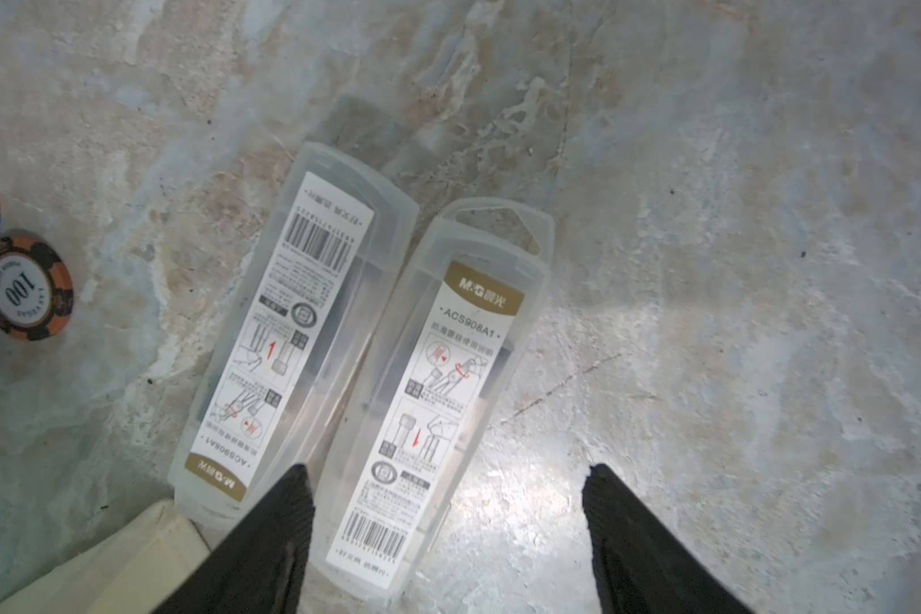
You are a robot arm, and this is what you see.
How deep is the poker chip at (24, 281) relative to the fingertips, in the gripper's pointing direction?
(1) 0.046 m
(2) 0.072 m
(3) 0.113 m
2
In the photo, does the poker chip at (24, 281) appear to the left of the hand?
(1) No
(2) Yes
2
